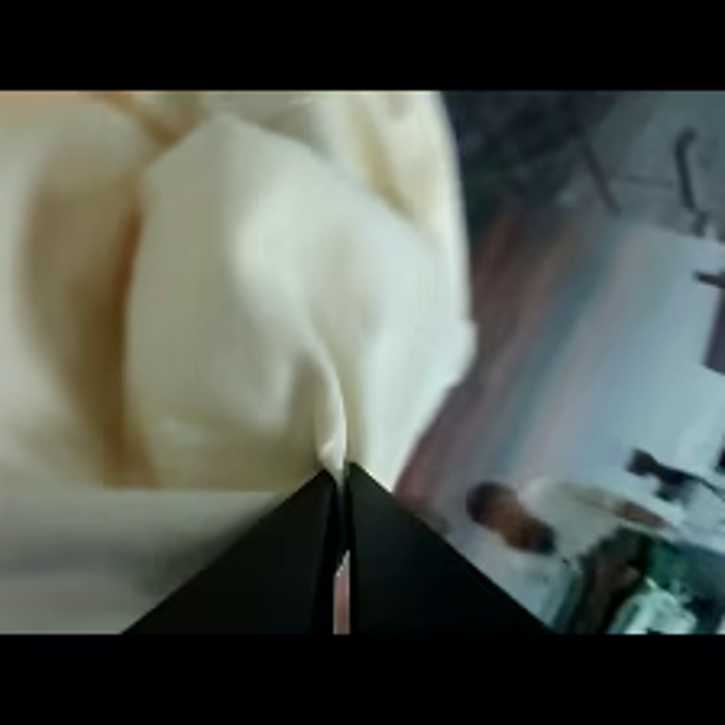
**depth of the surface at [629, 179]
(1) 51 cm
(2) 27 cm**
(1)

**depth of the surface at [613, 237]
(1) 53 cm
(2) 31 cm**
(1)

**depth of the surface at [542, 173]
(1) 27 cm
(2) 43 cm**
(2)

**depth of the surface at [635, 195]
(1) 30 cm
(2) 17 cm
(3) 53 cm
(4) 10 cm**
(3)

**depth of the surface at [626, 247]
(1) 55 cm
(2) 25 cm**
(1)

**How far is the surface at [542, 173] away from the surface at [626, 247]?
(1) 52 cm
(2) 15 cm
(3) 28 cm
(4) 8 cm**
(2)

